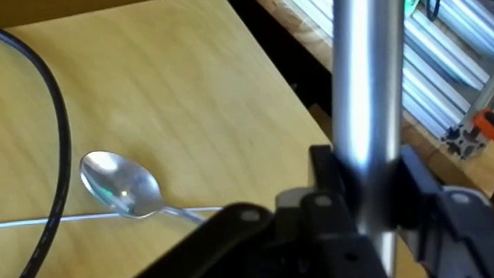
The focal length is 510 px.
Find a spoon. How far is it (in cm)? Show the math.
Location: (123, 185)
Opposite edges: (124, 216), (152, 174)
Size in the image = sqrt((152 - 124)^2 + (216 - 174)^2) = 50 px
True size: about 3.7 cm
Distance from the camera = focal length * true size / size in the image = 510 * 3.7 / 50 = 37.7 cm
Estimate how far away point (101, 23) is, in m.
0.440
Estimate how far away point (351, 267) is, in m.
0.094
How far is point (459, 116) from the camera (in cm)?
54.4
